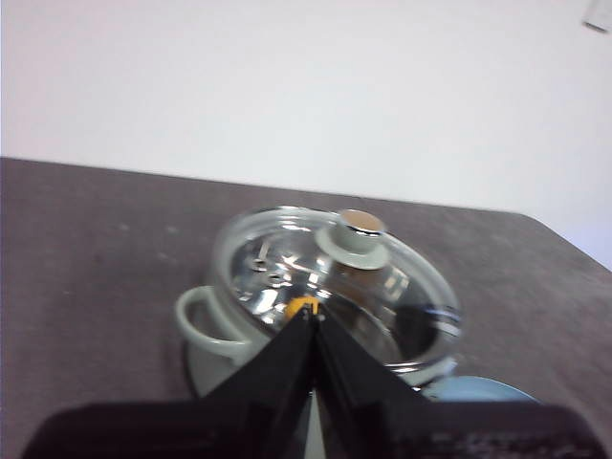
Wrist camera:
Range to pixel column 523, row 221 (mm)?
1135 mm
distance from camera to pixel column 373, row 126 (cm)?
91.2 cm
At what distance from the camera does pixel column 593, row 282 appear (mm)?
907 mm
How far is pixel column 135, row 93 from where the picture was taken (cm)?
72.1 cm
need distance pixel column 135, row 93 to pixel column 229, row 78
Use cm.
15.7 cm
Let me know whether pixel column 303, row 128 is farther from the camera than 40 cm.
Yes
